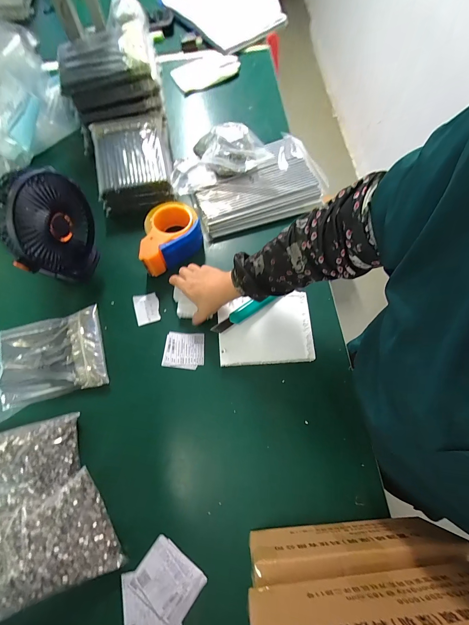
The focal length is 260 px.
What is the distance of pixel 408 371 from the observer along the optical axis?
8.85 inches

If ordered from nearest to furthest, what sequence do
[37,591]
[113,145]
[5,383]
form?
1. [37,591]
2. [5,383]
3. [113,145]

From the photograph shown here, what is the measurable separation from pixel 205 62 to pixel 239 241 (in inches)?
24.18

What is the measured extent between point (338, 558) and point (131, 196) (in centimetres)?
69.7

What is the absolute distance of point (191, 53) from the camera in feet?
2.85

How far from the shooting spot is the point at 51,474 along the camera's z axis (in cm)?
36.9

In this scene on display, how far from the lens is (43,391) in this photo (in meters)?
0.44

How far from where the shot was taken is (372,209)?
10.89 inches

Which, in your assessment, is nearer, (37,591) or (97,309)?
(37,591)

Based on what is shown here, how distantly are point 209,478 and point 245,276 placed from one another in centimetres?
32.8

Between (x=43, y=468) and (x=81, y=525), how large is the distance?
10.6 cm

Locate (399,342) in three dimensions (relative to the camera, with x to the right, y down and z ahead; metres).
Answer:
(0.146, 0.031, 0.231)

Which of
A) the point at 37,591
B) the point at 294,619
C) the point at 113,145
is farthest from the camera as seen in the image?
the point at 113,145

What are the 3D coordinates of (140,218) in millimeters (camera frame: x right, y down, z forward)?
(-209, -194, 628)

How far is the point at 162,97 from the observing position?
25.59 inches

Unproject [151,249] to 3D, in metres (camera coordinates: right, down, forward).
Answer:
(-0.151, -0.103, 0.502)

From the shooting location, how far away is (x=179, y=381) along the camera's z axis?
1.508 ft

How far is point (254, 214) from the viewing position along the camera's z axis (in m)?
0.60

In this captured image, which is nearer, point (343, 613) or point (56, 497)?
point (343, 613)

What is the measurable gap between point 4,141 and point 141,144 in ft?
1.08

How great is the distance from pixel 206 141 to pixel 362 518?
2.503 feet

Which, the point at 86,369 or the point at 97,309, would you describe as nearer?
the point at 86,369

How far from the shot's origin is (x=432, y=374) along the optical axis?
0.20m
